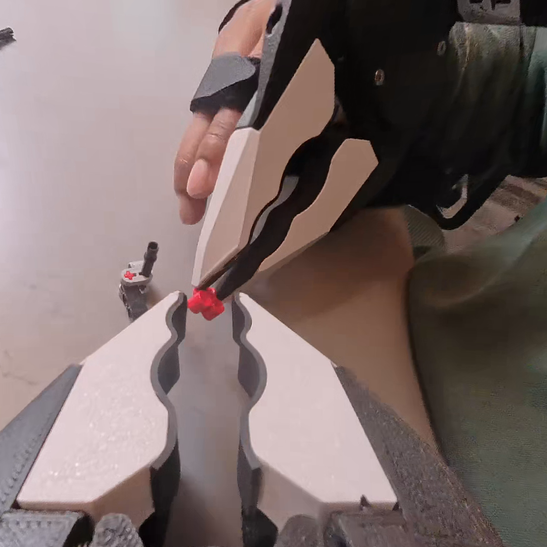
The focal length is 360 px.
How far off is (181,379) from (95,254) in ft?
0.262

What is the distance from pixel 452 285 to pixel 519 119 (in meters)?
0.163

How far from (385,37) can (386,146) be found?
4.3 cm

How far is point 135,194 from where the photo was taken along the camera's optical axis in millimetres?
216

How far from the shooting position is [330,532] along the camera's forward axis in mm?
59

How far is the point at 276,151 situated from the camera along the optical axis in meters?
0.153

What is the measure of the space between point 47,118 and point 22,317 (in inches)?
5.52

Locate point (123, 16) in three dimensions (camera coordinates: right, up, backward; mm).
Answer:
(-132, 213, -330)

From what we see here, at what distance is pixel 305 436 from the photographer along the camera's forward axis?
74 mm

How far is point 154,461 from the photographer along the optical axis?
0.204 ft

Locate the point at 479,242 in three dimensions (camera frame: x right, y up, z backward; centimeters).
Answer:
(13.7, 1.6, -28.9)

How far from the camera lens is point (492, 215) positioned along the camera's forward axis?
7.345 ft

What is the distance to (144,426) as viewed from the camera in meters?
0.070

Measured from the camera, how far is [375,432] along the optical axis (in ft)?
0.255

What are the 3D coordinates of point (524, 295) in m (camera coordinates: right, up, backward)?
(0.126, -0.015, -0.216)

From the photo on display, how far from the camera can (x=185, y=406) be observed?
15.3 cm
